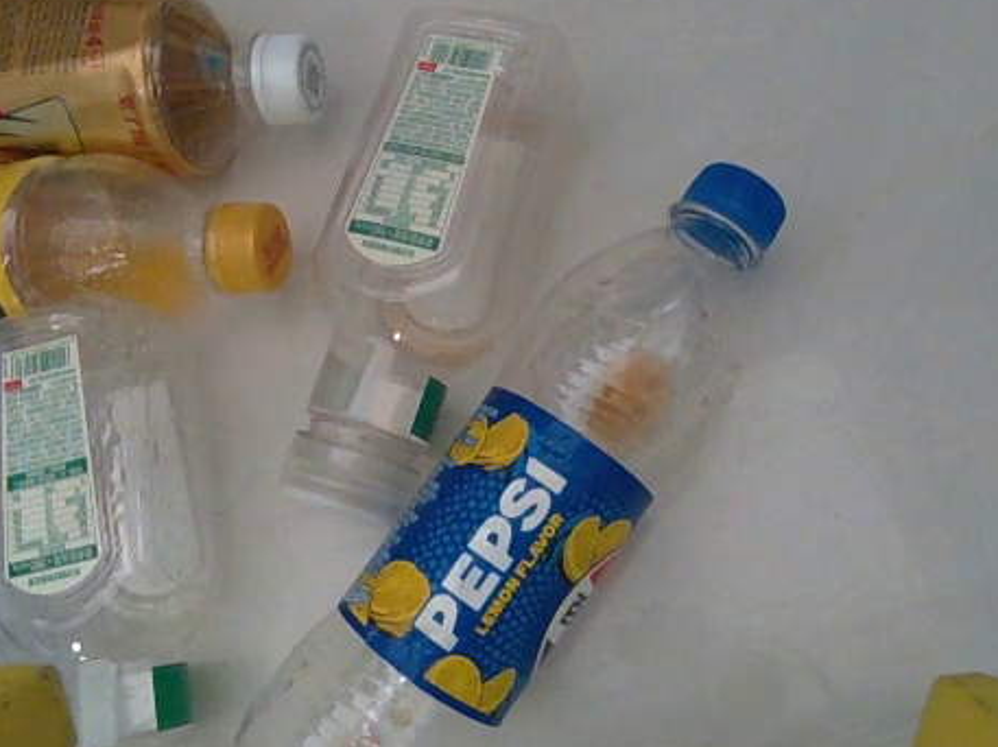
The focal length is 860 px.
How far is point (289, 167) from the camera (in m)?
0.33
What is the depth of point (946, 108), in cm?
28.6
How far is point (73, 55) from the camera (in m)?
0.29
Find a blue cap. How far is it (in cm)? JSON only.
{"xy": [730, 191], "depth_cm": 24.9}
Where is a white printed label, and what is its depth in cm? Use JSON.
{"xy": [400, 219], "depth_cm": 25.1}
